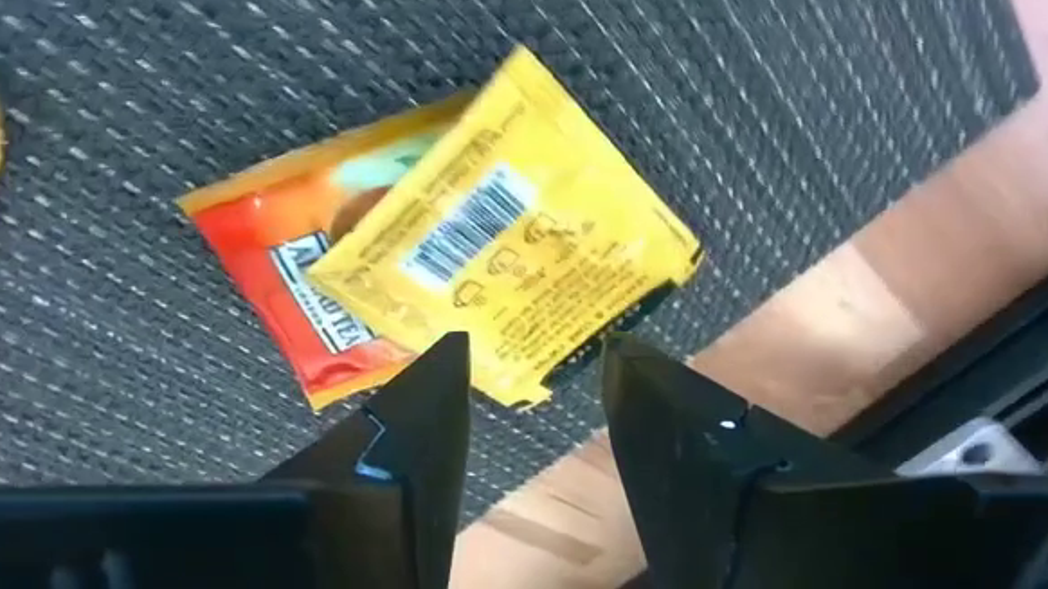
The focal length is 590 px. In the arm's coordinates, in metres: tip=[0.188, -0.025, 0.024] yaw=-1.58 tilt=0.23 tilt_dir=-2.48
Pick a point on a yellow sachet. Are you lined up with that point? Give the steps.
Yellow sachet: at (496, 267)
Spot straight below the gripper: (516, 272)
Gap right in the picture ~ -0.005 m
Gap up in the picture ~ 0.002 m
Picture right, in the arm's axes = (cos(yaw), sin(yaw)) = (cos(-1.58), sin(-1.58)) = (-0.009, -1.000)
Picture up, in the arm's axes = (-sin(yaw), cos(yaw)) = (1.000, -0.009)
Move = gap right * picture right + gap up * picture up = -0.005 * (-0.009, -1.000) + 0.002 * (1.000, -0.009) = (0.002, 0.005) m
New position = tip + move = (0.188, -0.025) + (0.002, 0.005) = (0.190, -0.020) m
Distance to move = sqrt(0.002**2 + 0.005**2) = 0.005 m
Lined up (within 0.02 m)? 0.005 < 0.02, so yes
